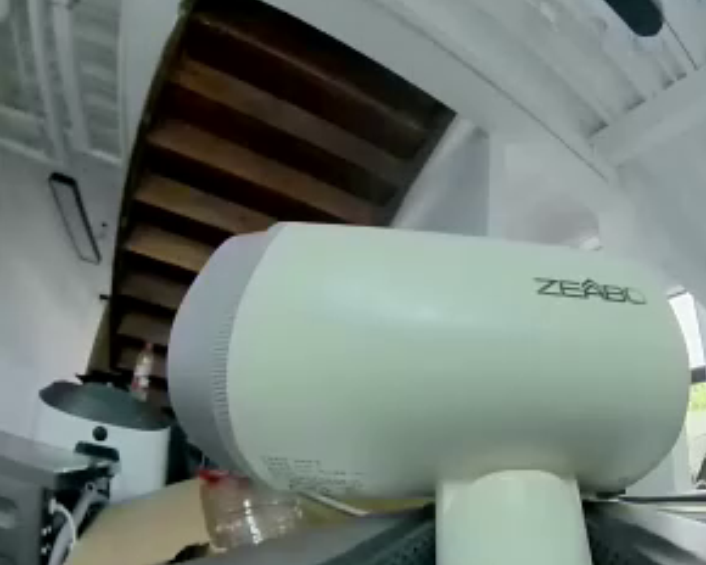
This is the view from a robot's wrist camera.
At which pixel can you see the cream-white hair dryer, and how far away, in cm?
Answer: (429,373), 7.3 centimetres
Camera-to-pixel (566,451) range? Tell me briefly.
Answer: It's about 6.9 centimetres away.
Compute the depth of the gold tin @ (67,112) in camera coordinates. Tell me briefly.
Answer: I don't see the gold tin anywhere in the frame.
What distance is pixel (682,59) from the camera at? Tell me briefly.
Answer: Close to 106.7 centimetres.
